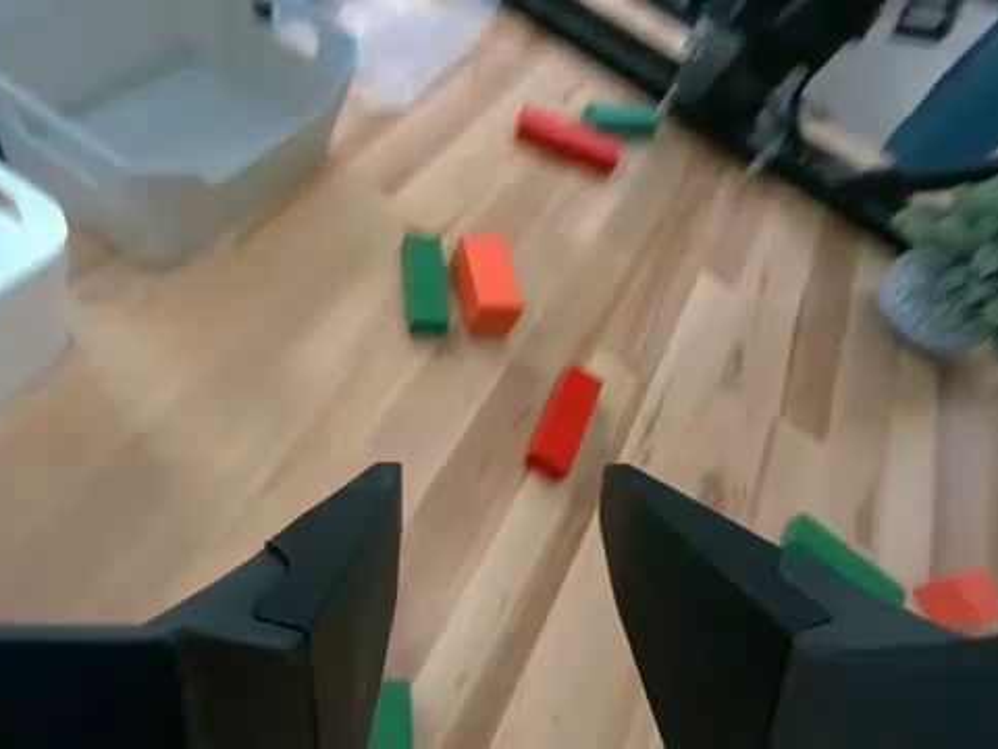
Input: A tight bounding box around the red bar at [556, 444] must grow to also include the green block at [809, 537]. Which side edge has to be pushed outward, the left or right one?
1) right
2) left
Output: 1) right
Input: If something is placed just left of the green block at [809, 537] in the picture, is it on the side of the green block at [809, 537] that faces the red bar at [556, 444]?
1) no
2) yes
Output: 2) yes
